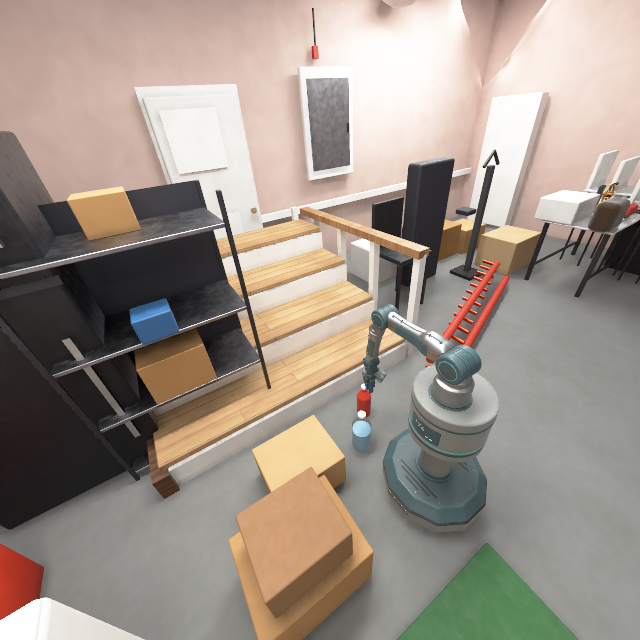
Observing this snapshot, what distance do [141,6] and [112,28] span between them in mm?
300

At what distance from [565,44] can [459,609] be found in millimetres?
5888

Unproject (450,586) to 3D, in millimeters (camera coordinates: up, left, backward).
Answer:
(-1194, -585, -1288)

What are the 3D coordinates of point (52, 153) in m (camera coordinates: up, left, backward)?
(1.412, 2.268, -2.437)

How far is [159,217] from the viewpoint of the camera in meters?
1.59

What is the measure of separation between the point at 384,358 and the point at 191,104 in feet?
9.39

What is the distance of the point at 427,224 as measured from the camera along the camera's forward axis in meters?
3.20

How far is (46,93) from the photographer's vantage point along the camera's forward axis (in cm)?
227.4

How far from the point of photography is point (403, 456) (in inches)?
63.32

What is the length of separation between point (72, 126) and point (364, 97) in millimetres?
3148

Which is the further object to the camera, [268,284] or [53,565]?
[268,284]

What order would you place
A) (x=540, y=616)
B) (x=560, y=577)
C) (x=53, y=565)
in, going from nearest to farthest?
(x=540, y=616), (x=560, y=577), (x=53, y=565)

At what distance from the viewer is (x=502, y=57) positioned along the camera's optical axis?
4.23 metres

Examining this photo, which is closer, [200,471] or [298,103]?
[200,471]

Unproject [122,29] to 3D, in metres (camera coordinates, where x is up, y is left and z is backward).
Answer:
(2.358, 1.603, -2.332)

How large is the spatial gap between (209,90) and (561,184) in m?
4.79

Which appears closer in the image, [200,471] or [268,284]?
[200,471]

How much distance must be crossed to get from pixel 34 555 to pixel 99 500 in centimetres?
32.2

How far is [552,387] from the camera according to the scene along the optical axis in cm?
215.6

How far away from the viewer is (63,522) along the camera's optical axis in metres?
1.65

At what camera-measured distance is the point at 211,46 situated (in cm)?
266.2

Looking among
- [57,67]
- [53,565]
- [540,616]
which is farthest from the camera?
[57,67]

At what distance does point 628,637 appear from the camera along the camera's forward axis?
1.14 m
